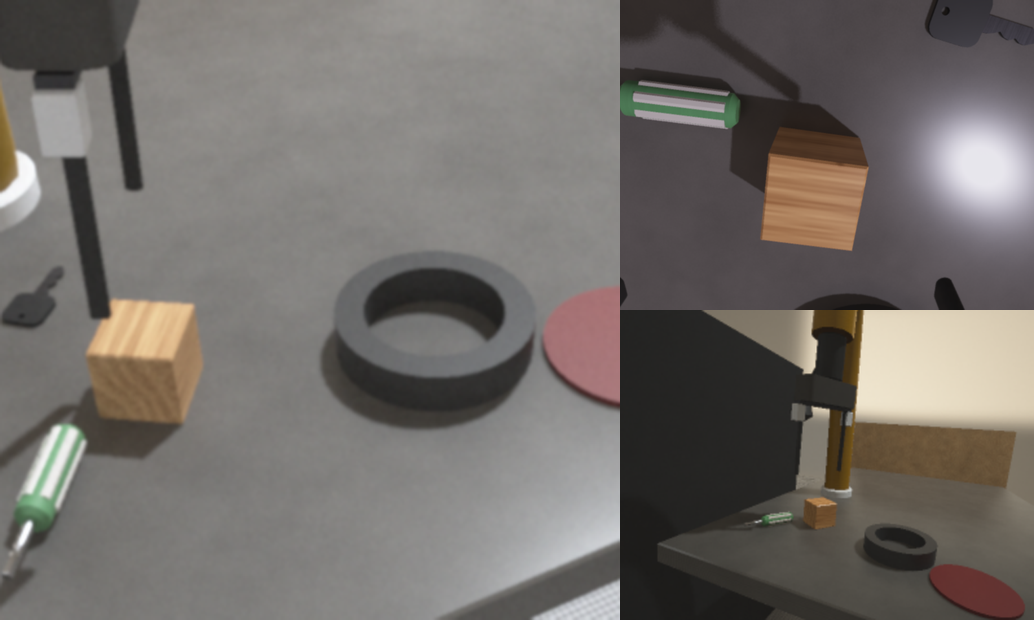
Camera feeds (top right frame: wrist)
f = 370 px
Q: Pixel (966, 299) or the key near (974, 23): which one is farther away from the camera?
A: pixel (966, 299)
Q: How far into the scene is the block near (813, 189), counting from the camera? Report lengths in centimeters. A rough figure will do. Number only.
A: 17
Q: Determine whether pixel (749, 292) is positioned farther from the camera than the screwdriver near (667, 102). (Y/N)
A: Y
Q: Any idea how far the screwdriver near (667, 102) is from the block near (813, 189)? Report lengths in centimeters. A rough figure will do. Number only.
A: 8
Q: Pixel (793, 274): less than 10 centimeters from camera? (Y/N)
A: N
